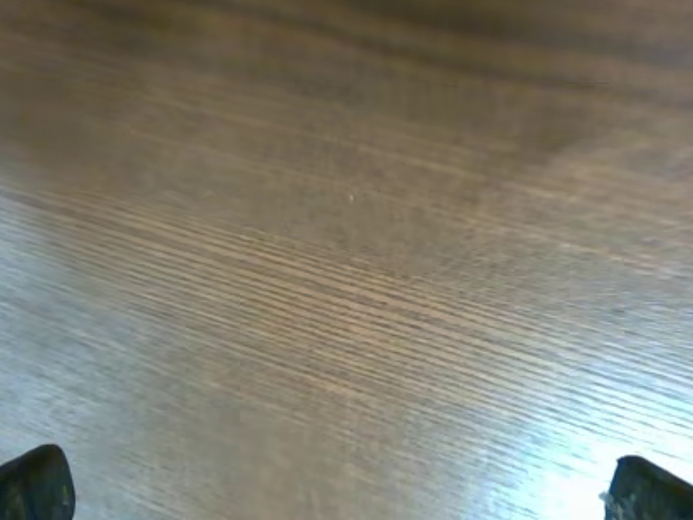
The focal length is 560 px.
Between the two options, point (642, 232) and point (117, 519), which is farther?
point (117, 519)

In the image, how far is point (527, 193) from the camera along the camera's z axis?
15.6 cm

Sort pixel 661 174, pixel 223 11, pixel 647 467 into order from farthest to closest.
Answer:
1. pixel 223 11
2. pixel 661 174
3. pixel 647 467

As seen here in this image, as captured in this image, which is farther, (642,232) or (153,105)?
(153,105)

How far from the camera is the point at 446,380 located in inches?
6.79

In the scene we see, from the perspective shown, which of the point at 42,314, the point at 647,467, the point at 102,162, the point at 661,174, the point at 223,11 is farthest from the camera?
the point at 42,314

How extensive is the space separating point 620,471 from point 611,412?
3.04 inches

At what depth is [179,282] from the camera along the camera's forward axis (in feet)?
0.625

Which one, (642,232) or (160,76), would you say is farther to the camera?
(160,76)

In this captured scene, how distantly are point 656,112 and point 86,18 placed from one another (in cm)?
17.1

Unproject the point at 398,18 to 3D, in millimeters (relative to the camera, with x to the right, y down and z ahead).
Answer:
(14, -66, 155)

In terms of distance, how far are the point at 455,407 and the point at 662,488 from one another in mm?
96

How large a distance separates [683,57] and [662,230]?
44 mm

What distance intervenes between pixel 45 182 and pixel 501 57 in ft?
0.515

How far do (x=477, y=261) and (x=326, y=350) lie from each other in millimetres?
56

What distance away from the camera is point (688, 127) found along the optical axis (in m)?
0.142

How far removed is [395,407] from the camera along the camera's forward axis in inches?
7.04

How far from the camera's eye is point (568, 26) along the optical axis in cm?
14.5

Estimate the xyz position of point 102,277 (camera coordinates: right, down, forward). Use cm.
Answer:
(-8.7, 0.6, 19.8)

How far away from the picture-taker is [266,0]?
164 millimetres

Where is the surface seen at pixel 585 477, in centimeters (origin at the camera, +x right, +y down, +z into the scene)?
(7.3, 6.7, 16.7)

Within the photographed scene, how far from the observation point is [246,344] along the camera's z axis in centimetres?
18.8

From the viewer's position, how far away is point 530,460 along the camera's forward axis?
0.171 m
